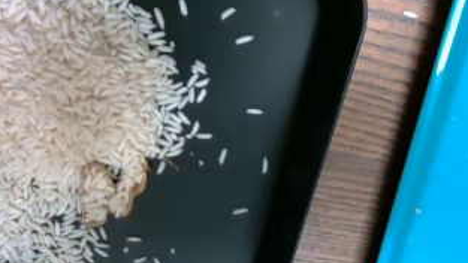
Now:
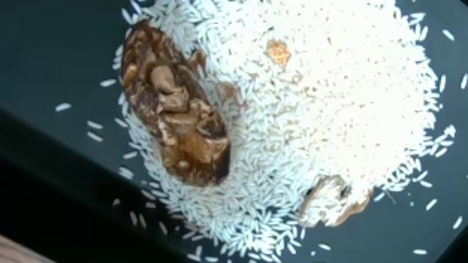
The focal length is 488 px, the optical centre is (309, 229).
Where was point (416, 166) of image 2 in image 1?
[182, 121]
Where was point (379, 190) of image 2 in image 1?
[156, 161]
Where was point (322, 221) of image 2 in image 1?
[111, 214]
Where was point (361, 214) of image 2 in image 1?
[145, 193]
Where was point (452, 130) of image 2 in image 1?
[201, 67]
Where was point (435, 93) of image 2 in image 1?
[158, 32]
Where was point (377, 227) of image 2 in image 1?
[177, 201]
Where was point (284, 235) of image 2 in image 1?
[85, 241]
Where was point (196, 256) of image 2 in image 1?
out of view
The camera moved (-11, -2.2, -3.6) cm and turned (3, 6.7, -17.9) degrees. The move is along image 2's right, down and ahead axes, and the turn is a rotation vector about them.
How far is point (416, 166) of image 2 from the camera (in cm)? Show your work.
Same point in image 1: (182, 121)
Lens distortion: small
With the camera's turn undone = (182, 121) rotated by (-3, -6.7, 17.9) degrees = (159, 101)
Shift in x = 159 - 416 = -257 px
Pixels from centre = 159 - 309 = -150 px
Depth = (focal length * move right - pixels from centre * move ahead) / shift = (488 * (-11) - (-150) * (-3.6)) / (-257) = (-5368 - 540) / (-257) = -5908 / (-257) = 23.0 cm
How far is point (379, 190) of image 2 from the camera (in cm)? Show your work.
Same point in image 1: (156, 161)
Lens distortion: small
With the camera's turn undone = (156, 161) rotated by (-3, -6.7, 17.9) degrees = (119, 130)
Shift in x = 119 - 379 = -260 px
Pixels from centre = 119 - 309 = -190 px
Depth = (focal length * move right - pixels from centre * move ahead) / shift = (488 * (-11) - (-190) * (-3.6)) / (-260) = (-5368 - 684) / (-260) = -6052 / (-260) = 23.3 cm
